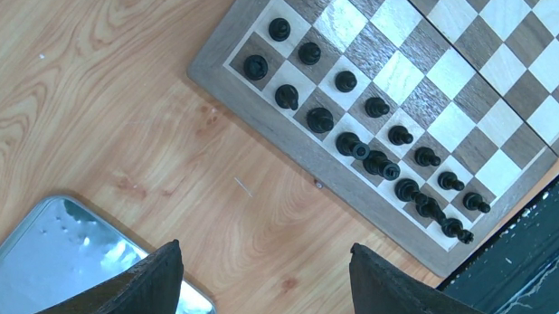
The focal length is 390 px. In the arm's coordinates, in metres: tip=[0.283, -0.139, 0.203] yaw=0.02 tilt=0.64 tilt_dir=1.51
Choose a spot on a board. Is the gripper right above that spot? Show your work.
Board: at (375, 36)
Where the gripper would land: (251, 168)
Error right in the picture ≈ 0.091 m
Error up in the picture ≈ 0.105 m
Picture right, in the arm's axes = (cos(yaw), sin(yaw)) = (cos(0.02), sin(0.02)) = (1.000, 0.020)
Picture up, in the arm's axes = (-sin(yaw), cos(yaw)) = (-0.020, 1.000)
Move = error right × picture right + error up × picture up = 0.091 × (1.000, 0.020) + 0.105 × (-0.020, 1.000) = (0.089, 0.107) m
Target = tip + move = (0.283, -0.139) + (0.089, 0.107) = (0.372, -0.032) m
Length of the move = √(0.089² + 0.107²) = 0.139 m
Lined up (within 0.02 m)? 0.139 ≥ 0.02, so no
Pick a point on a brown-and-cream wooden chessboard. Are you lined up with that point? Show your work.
Brown-and-cream wooden chessboard: at (497, 66)
Where the gripper would land: (251, 168)
Error right in the picture ≈ 0.193 m
Error up in the picture ≈ 0.087 m
Picture right, in the arm's axes = (cos(yaw), sin(yaw)) = (cos(0.02), sin(0.02)) = (1.000, 0.020)
Picture up, in the arm's axes = (-sin(yaw), cos(yaw)) = (-0.020, 1.000)
Move = error right × picture right + error up × picture up = 0.193 × (1.000, 0.020) + 0.087 × (-0.020, 1.000) = (0.191, 0.091) m
Target = tip + move = (0.283, -0.139) + (0.191, 0.091) = (0.474, -0.048) m
Length of the move = √(0.191² + 0.091²) = 0.212 m
Lined up (within 0.02 m)? 0.212 ≥ 0.02, so no
